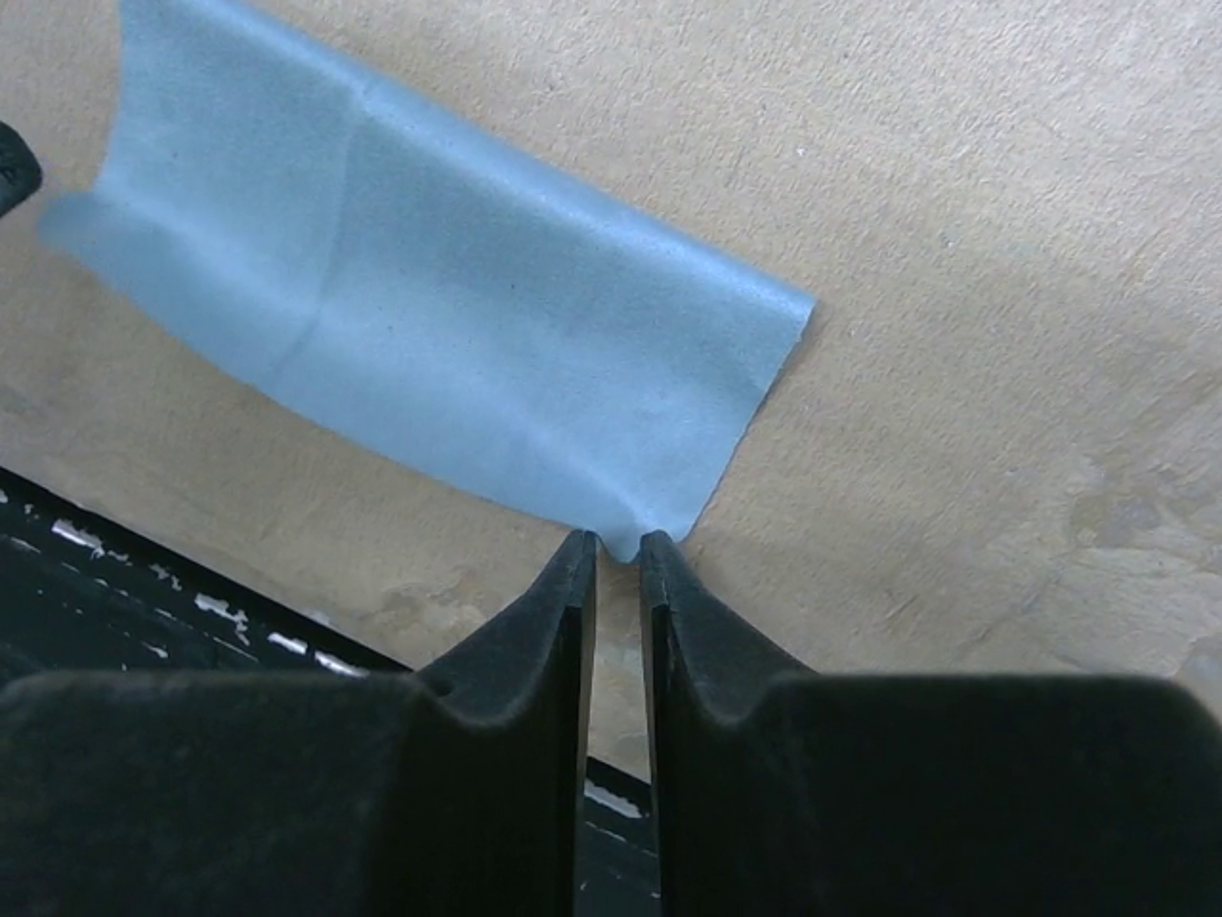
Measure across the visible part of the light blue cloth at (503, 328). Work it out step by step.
Real size ≈ 14.0 cm
Opposite edges: (115, 128), (734, 447)
Size in pixels = √((734 − 115)² + (447 − 128)²) = 696 px
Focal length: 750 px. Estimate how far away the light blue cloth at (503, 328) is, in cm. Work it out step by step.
Depth = focal length × real size ÷ size in pixels = 750 × 14.0 ÷ 696 = 15.1 cm
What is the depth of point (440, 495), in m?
0.164
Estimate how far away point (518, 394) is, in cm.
15.3
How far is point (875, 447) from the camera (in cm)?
14.7
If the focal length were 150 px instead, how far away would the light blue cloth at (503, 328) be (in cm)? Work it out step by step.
Depth = focal length × real size ÷ size in pixels = 150 × 14.0 ÷ 696 = 3.0 cm
